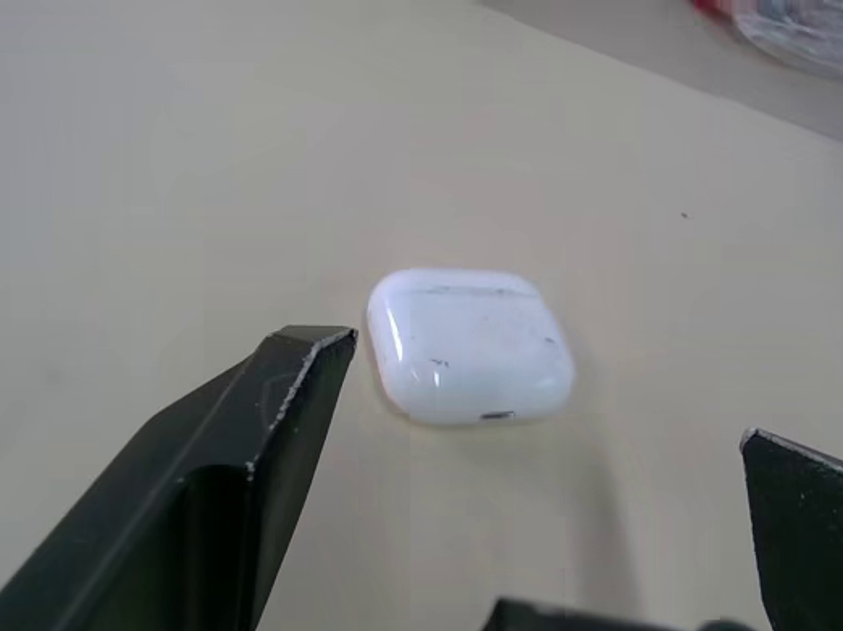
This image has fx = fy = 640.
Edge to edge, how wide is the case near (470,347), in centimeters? 4.8
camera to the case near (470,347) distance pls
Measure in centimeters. 15.2
